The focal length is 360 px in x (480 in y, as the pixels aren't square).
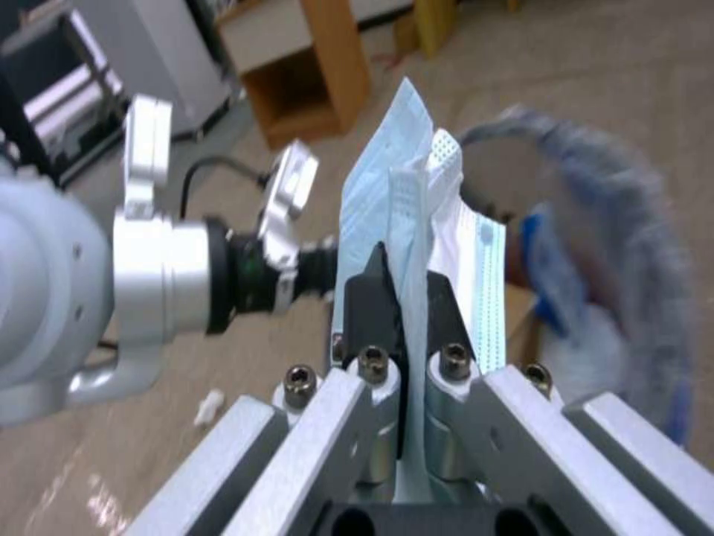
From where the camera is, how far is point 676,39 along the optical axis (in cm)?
93.0

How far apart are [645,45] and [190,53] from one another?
209.1 centimetres

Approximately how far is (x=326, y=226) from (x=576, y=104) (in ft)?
2.355

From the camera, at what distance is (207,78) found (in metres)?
2.158

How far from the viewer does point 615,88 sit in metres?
0.919

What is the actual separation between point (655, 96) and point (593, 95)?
0.129 metres

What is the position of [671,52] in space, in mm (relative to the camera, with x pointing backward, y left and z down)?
(-912, -788, -407)

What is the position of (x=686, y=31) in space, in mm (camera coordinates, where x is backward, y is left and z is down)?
(-933, -842, -454)

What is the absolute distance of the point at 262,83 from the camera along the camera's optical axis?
1.516 meters

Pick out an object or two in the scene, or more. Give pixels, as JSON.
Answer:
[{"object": "mask", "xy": [416, 216]}]

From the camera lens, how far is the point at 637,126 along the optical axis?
0.817 m

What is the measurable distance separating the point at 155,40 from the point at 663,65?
2.161 meters

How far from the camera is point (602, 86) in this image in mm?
944

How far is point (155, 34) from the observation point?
1.929 m

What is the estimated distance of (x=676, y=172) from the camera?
70.9cm
